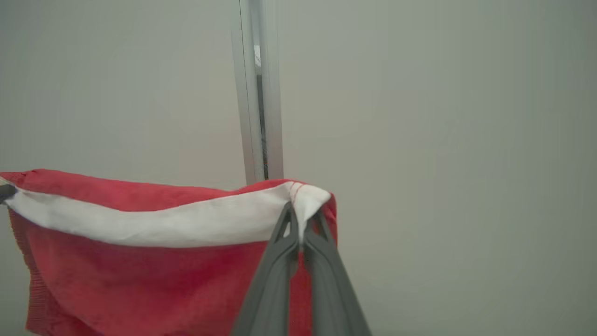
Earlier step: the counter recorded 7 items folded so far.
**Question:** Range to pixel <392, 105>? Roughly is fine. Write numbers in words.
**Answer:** Forty-three centimetres

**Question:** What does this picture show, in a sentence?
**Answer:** It shows a gripper holding up a red and white piece of fabric in front of a plain grey background.

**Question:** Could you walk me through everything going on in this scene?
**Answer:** A dark gripper reaches up from the bottom and holds a piece of red fabric with a white band by its edge. The fabric stretches off to the left, where something dark touches its far end. Behind it is a plain, pale grey surface with a metallic vertical strip.

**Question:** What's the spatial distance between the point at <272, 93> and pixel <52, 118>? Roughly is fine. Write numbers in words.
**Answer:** Forty-four centimetres

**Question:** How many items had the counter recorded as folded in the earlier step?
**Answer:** 7 items

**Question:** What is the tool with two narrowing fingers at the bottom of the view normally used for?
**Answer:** It is used for gripping and holding objects.

